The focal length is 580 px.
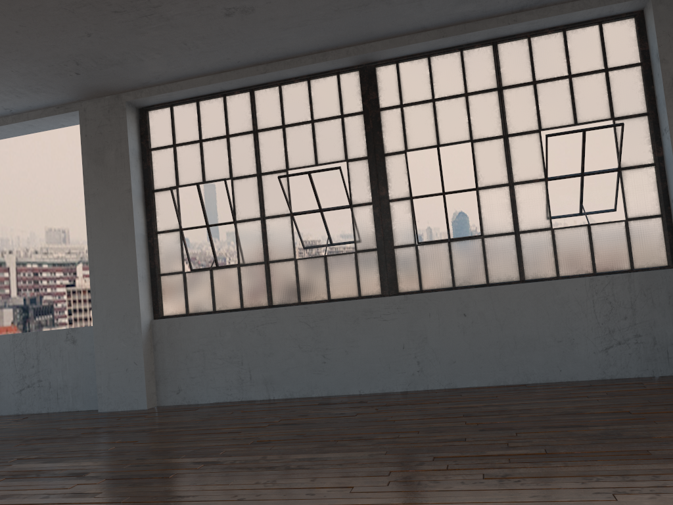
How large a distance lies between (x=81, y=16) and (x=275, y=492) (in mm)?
3904

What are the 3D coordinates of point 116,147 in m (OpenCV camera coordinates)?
(-2.28, -1.26, 6.05)

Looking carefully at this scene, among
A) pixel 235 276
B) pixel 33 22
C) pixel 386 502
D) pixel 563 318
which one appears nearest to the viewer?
pixel 386 502

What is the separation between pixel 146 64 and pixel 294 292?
101 inches

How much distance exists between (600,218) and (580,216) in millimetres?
504

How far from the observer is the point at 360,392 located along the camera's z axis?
217 inches

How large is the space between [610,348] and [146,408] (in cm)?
439

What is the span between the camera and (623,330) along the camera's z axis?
4989 mm

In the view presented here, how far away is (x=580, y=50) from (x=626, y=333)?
2.54 meters

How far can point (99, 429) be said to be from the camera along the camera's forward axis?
4.90 m

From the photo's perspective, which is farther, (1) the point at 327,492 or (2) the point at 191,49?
(2) the point at 191,49

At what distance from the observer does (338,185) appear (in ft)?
18.2

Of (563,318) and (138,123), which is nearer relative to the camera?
(563,318)

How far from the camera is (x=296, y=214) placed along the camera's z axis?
5.81 meters

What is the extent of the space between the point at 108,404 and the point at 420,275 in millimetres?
3414

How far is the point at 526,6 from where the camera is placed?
16.5ft

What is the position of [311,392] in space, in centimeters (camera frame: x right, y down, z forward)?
(-24, 119, 562)

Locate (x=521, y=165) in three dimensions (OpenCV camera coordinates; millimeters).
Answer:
(1691, -945, 5327)

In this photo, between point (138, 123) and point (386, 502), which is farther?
point (138, 123)

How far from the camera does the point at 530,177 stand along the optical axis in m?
5.30

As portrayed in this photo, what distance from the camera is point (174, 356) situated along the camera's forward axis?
5.98 meters

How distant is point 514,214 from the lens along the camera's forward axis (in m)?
5.29

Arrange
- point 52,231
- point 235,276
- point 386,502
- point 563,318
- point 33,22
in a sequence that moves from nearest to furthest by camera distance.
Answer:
point 386,502
point 33,22
point 563,318
point 235,276
point 52,231
